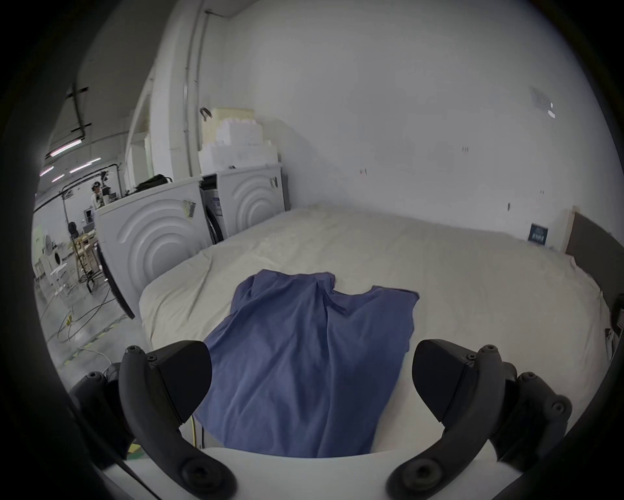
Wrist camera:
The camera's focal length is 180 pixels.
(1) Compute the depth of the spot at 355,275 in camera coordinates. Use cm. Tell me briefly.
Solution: The spot at 355,275 appears at a camera distance of 50.1 cm.
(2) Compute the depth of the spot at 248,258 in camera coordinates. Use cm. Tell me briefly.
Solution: The spot at 248,258 appears at a camera distance of 64.0 cm.
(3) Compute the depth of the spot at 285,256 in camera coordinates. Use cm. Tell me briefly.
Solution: The spot at 285,256 appears at a camera distance of 63.0 cm.
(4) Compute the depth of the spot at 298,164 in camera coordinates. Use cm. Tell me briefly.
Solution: The spot at 298,164 appears at a camera distance of 132.4 cm.
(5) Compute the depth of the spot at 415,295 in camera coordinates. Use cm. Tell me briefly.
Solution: The spot at 415,295 appears at a camera distance of 38.3 cm.
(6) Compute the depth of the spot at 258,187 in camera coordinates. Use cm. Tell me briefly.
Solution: The spot at 258,187 appears at a camera distance of 112.5 cm.
